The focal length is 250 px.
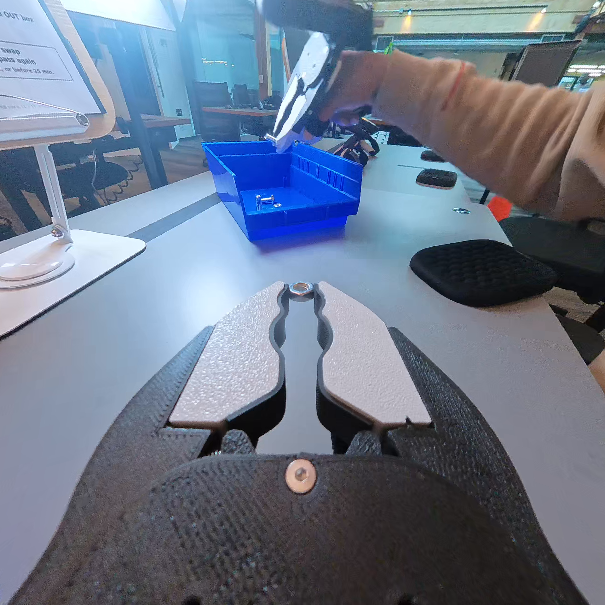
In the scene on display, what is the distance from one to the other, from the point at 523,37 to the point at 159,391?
7998 mm

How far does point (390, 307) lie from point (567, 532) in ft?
0.673

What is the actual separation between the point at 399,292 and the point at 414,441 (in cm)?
28.3

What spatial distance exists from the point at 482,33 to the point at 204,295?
7698mm

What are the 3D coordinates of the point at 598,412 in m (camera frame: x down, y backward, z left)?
(0.089, -0.206, -0.240)

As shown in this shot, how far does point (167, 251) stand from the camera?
384 millimetres

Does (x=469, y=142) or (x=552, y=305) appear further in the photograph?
(x=552, y=305)

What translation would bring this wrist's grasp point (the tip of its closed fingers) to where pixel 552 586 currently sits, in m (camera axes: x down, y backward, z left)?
(0.054, 0.104, -0.040)

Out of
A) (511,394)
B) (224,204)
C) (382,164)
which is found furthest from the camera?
(382,164)

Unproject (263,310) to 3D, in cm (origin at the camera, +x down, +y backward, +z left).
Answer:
(0.3, -10.4, 1.6)

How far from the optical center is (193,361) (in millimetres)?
80

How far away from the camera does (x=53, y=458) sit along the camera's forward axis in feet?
0.548

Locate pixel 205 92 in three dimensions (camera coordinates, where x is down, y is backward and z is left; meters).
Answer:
(-2.631, -3.180, 1.214)

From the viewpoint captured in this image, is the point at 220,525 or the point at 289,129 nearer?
the point at 220,525

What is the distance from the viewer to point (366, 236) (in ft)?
1.479

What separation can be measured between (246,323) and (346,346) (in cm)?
3.8

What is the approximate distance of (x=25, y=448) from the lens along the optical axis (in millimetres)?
171

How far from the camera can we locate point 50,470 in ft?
0.531

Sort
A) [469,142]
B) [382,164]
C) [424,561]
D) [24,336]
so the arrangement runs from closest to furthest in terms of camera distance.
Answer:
1. [424,561]
2. [24,336]
3. [469,142]
4. [382,164]

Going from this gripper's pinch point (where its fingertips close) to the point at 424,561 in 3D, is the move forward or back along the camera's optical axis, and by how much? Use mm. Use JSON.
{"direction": "back", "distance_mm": 104}

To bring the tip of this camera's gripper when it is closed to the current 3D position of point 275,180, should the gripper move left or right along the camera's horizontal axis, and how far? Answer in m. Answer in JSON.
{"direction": "left", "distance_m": 0.067}

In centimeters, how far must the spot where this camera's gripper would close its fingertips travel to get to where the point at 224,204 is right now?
48.0

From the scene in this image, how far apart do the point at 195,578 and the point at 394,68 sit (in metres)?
0.449

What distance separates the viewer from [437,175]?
88.7 centimetres

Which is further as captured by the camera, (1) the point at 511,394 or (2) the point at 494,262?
(2) the point at 494,262

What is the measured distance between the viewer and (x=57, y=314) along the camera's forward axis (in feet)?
0.889

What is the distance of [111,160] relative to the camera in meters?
3.522
